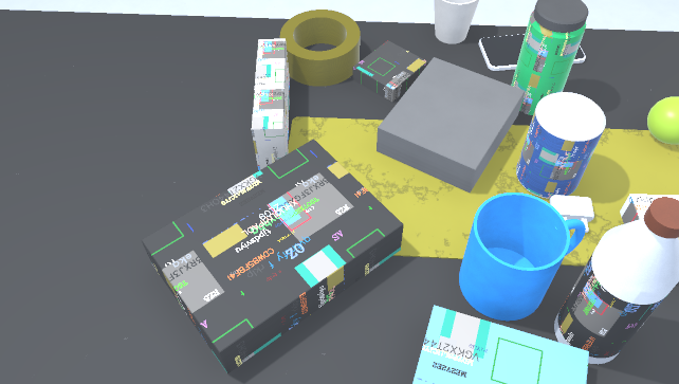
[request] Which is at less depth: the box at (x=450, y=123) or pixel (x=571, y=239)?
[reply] pixel (x=571, y=239)
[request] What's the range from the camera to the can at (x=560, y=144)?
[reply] 66.7 centimetres
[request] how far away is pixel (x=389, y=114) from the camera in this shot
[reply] 76.8 centimetres
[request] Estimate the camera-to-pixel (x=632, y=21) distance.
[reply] 206.9 centimetres
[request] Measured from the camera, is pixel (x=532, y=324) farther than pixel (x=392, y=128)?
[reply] no
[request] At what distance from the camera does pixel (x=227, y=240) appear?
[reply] 64.9 centimetres
